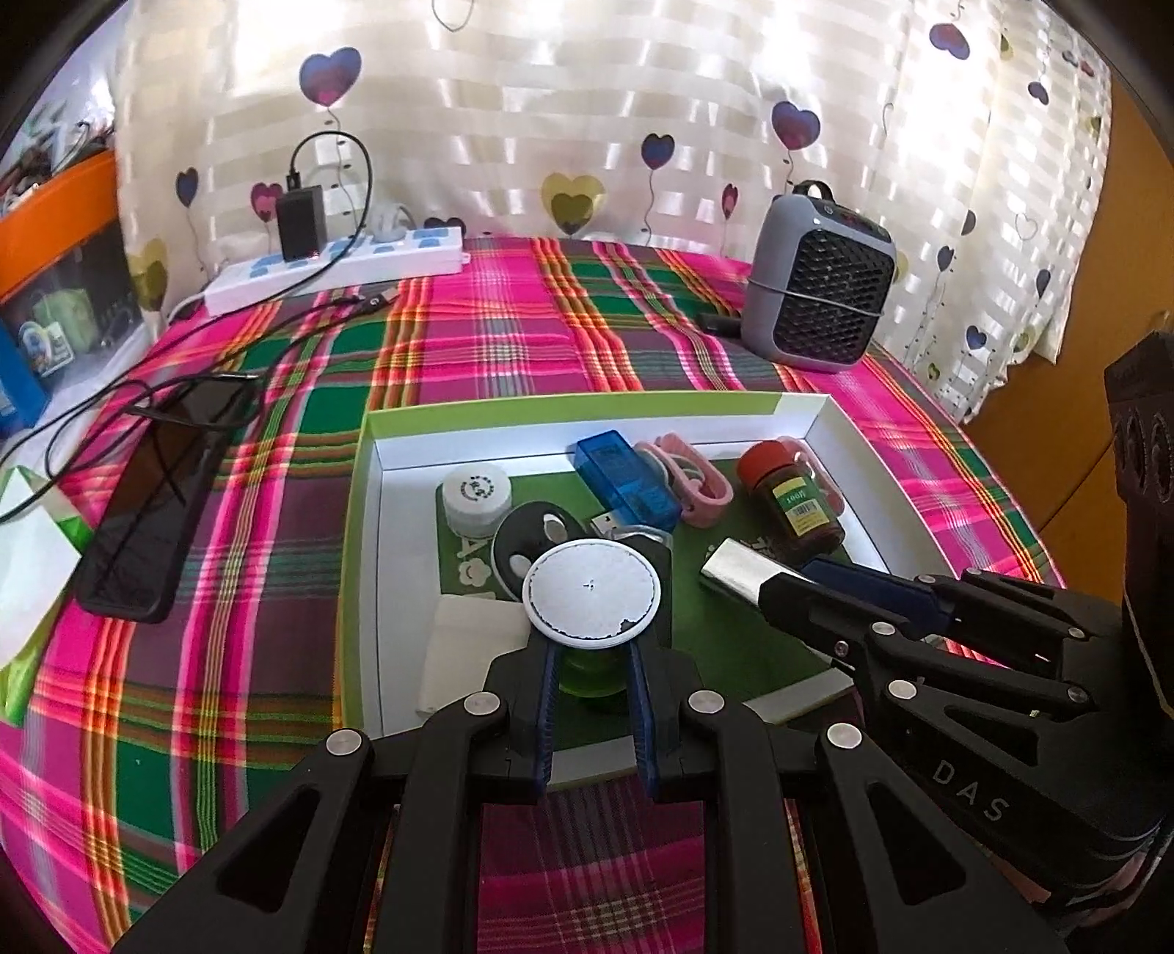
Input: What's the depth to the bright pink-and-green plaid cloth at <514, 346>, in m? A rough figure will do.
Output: Estimated at 0.27 m.
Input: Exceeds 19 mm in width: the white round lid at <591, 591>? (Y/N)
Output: Y
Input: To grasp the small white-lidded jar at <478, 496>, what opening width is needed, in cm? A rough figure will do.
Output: I'd say 3 cm.
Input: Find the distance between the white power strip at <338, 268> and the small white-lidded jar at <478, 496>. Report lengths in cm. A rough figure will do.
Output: Around 30 cm.
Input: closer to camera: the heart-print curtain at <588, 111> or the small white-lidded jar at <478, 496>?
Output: Closer: the small white-lidded jar
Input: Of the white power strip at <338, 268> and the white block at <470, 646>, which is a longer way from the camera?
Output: the white power strip
